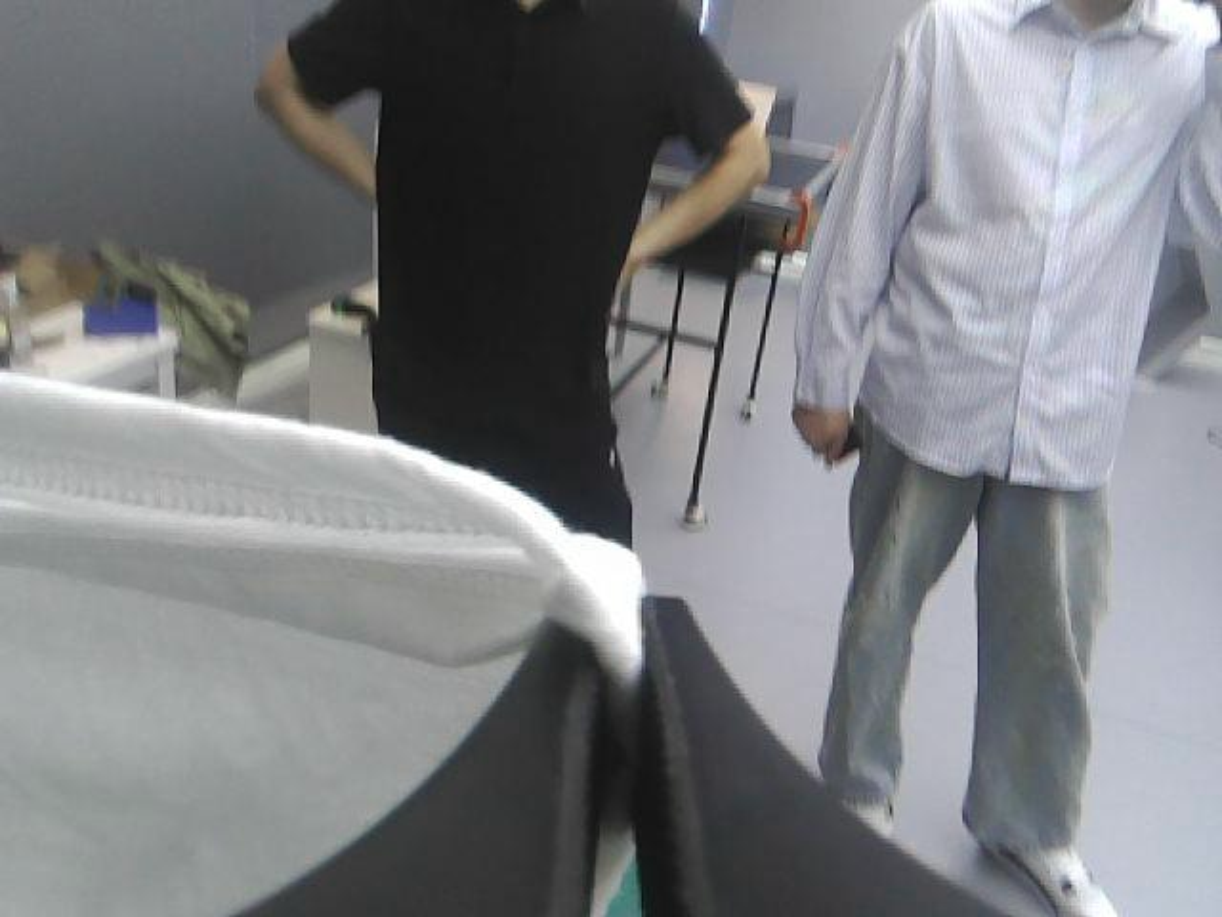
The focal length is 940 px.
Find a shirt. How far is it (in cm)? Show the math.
Position in the image: (1024, 153)
Endpoints: (852, 150), (1155, 271)
Span in pixels = sqrt((1155 - 852)^2 + (271 - 150)^2) = 326 px
Physical span ≈ 38.8 cm
Distance from the camera = focal length * physical span / span in pixels = 940 * 38.8 / 326 = 111.9 cm
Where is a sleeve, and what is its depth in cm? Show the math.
Position in the image: (881, 182)
Endpoints: (831, 194), (907, 219)
Span in pixels = sqrt((907 - 831)^2 + (219 - 194)^2) = 80 px
Physical span ≈ 10.1 cm
Distance from the camera = focal length * physical span / span in pixels = 940 * 10.1 / 80 = 118.7 cm
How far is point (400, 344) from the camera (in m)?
1.330
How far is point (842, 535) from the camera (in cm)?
284.8
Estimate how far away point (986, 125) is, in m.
1.085
